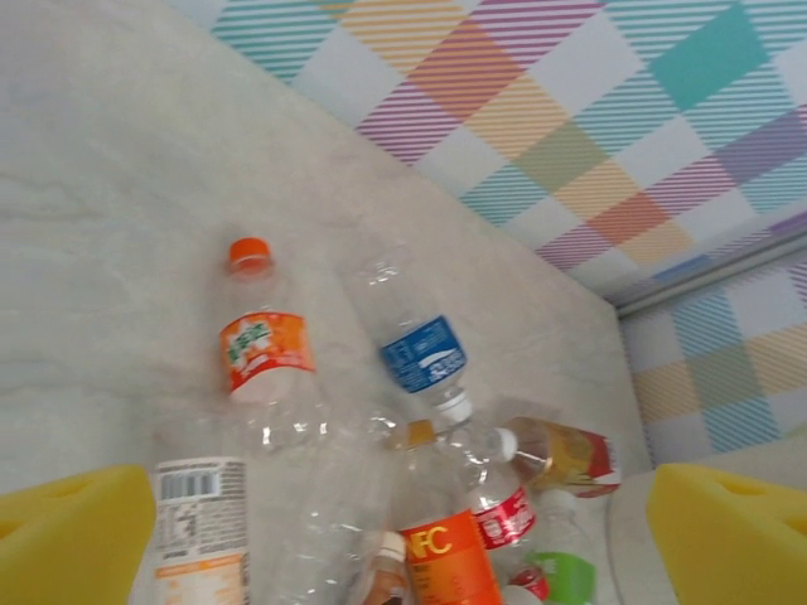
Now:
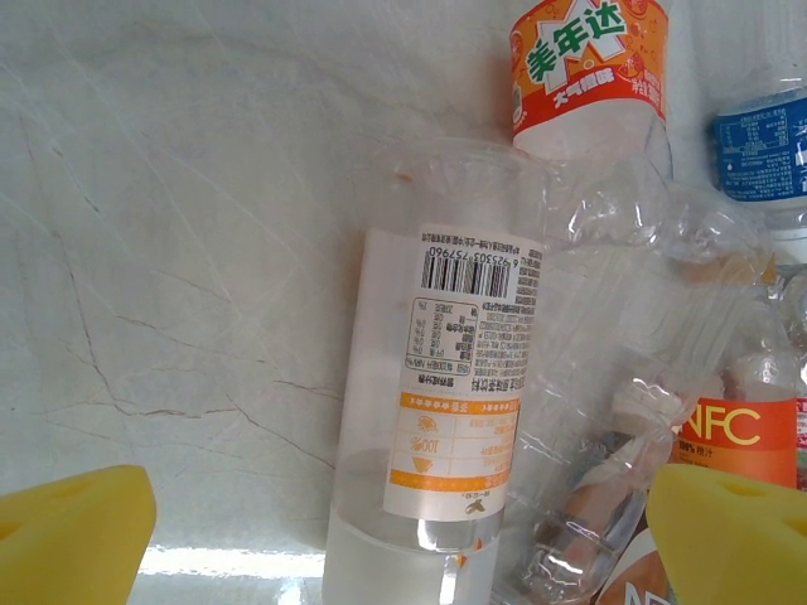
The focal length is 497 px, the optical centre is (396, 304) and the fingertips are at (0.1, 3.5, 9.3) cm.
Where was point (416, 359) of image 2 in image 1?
[161, 545]
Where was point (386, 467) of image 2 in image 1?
out of view
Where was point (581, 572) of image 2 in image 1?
out of view
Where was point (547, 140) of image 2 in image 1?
[244, 396]
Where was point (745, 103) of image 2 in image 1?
[388, 339]
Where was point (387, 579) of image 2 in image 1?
out of view
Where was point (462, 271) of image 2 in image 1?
[183, 484]
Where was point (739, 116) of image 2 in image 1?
[386, 347]
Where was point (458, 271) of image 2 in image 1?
[181, 485]
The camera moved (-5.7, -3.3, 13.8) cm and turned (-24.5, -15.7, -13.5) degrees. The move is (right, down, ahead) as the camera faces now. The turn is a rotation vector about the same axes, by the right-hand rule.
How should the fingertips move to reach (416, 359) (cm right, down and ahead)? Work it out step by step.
In image 1: (161, 545)
Lens distortion: small
With the camera's turn undone = (161, 545) rotated by (24.5, 15.7, 13.5) degrees = (306, 271)
Disparity in x = 306 - 416 = -110 px
Pixels from centre = 306 - 396 = -90 px
Depth = (focal length · move right - pixels from centre · move ahead) / disparity = (497 · (-5.7) - (-90) · 13.8) / (-110) = (-2832.9 - (-1242)) / (-110) = -1590.9 / (-110) = 14.5 cm
Right of the camera = (x - centre x) · depth / focal length = (416 - 396) · 14.5 / 497 = 0.6 cm
Down from the camera = (y - centre y) · depth / focal length = (359 - 304) · 14.5 / 497 = 1.6 cm
From the fingertips = (right, down, depth) - fingertips = (0.6, 1.6, 14.5) - (0.1, 3.5, 9.3) = (0.5, -1.9, 5.2) cm
Between the fingers? no
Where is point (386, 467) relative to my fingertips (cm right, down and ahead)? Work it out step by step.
In image 1: out of view, so can't triangulate
Depth by eye ≈ 14.3 cm
Right of the camera = (x - centre x) · depth / focal length = (386 - 396) · 14.3 / 497 = -0.3 cm
Down from the camera = (y - centre y) · depth / focal length = (467 - 304) · 14.3 / 497 = 4.7 cm
From the fingertips = (right, down, depth) - fingertips = (-0.3, 4.7, 14.3) - (0.1, 3.5, 9.3) = (-0.4, 1.2, 5.0) cm
Between the fingers? no
